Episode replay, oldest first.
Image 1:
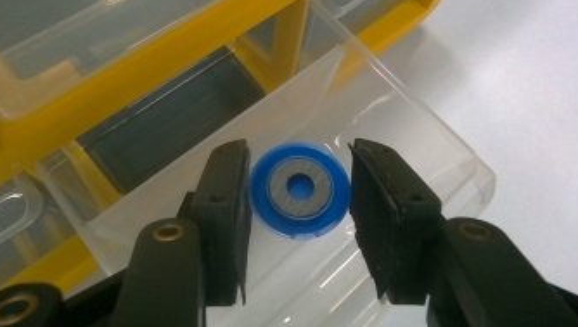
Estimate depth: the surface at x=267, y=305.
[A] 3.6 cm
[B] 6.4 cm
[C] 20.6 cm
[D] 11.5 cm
C
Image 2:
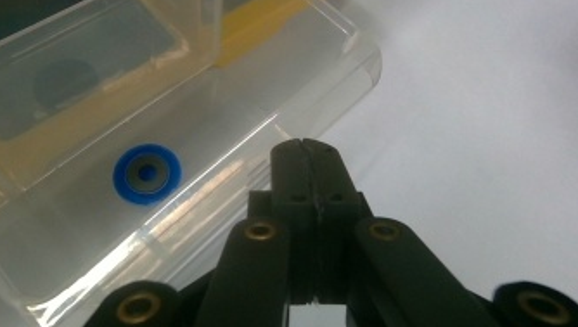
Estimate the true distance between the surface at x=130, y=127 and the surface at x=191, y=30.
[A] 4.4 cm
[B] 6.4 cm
B
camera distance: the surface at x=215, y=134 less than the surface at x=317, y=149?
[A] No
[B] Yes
A
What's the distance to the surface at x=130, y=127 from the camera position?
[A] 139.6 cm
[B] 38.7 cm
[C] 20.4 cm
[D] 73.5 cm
C
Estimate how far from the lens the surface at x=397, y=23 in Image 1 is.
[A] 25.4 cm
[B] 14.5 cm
A
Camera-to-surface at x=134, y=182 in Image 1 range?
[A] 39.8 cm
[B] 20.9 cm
B
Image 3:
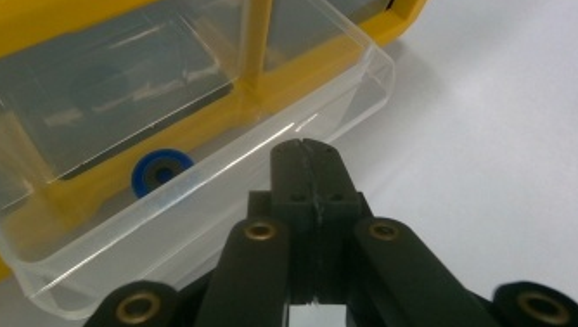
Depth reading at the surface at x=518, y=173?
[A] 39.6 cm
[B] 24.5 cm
B
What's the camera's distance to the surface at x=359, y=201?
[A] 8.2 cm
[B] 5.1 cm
A
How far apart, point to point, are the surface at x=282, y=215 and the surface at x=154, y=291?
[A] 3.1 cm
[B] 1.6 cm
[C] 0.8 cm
A
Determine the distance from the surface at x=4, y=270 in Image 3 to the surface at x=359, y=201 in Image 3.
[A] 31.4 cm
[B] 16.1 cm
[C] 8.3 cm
B
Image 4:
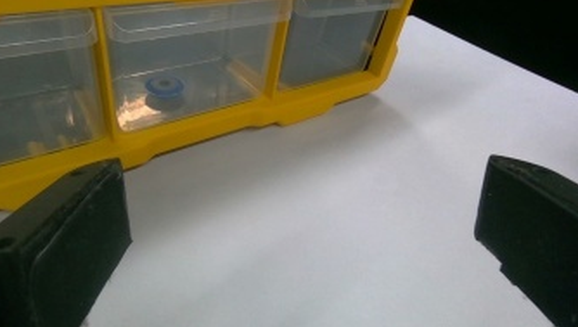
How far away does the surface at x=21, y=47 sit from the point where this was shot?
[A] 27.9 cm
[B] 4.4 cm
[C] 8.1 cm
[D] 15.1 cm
D
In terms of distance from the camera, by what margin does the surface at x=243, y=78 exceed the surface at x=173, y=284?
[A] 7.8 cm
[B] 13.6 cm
A
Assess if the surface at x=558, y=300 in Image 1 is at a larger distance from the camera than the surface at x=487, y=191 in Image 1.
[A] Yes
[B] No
B
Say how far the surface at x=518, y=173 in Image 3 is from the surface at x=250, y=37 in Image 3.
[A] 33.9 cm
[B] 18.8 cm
B
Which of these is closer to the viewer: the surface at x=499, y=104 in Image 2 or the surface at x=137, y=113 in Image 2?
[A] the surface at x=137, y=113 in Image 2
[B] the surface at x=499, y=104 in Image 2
A
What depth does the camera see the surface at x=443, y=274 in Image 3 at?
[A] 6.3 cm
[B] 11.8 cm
A
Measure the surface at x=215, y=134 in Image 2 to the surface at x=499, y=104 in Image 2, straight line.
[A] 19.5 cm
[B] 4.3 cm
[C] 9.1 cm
A
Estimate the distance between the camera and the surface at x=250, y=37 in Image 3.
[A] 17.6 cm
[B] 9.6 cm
A
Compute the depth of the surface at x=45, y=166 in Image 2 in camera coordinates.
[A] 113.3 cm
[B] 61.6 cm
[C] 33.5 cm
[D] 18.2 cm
D
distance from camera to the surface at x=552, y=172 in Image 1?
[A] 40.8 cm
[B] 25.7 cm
B
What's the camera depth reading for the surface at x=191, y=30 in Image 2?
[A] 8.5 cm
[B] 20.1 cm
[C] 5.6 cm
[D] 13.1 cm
B
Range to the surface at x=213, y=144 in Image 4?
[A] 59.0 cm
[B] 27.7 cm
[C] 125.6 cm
B
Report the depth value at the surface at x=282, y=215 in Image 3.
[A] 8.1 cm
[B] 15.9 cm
A
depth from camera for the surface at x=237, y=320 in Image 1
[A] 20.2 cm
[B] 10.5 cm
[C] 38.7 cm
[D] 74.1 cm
A
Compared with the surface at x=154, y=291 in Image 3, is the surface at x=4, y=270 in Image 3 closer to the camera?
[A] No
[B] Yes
A
